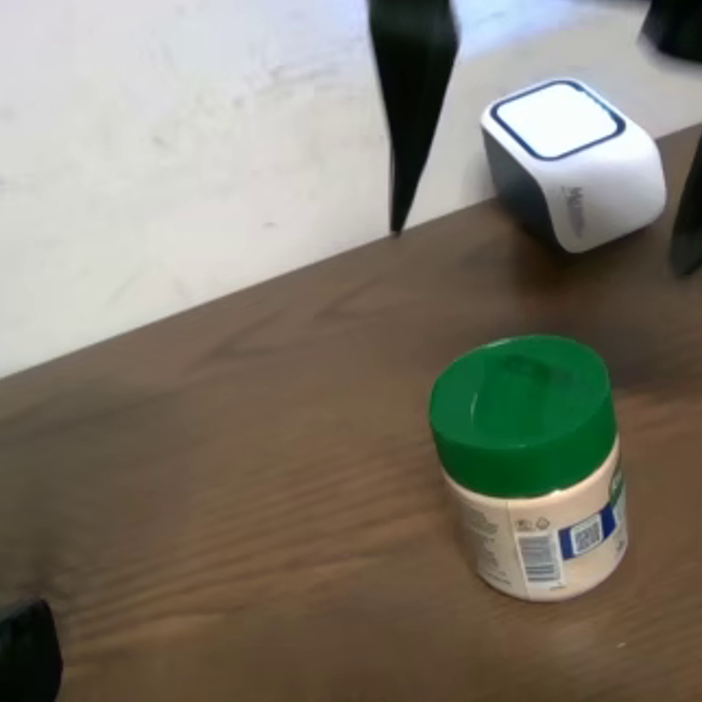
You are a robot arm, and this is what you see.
The lateral shift required before the jaws line up with the jar is 46 mm right.
The fingertips would draw level with the jar after a forward move of 144 mm.
To bring the tool in line with the barcode seen at (537,543), nudge it right.
Ignoring sideways offset, the barcode seen at (537,543) is ahead of the fingertips along the gripper's axis by 135 mm.
